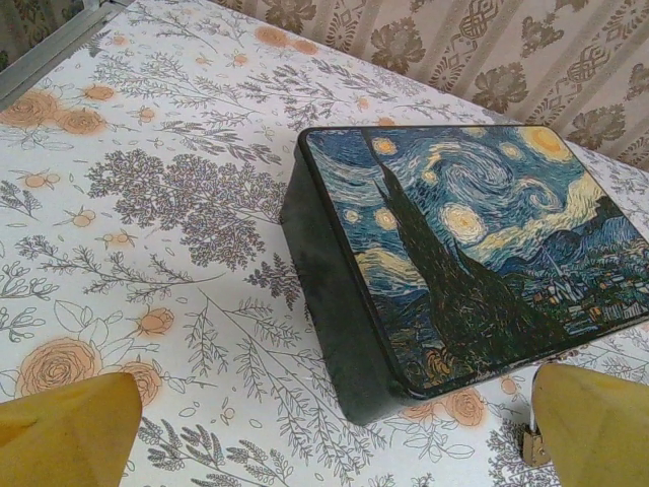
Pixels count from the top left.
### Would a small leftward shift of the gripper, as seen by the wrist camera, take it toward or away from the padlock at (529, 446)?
Away from

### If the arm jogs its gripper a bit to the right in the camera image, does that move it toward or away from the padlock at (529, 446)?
Toward

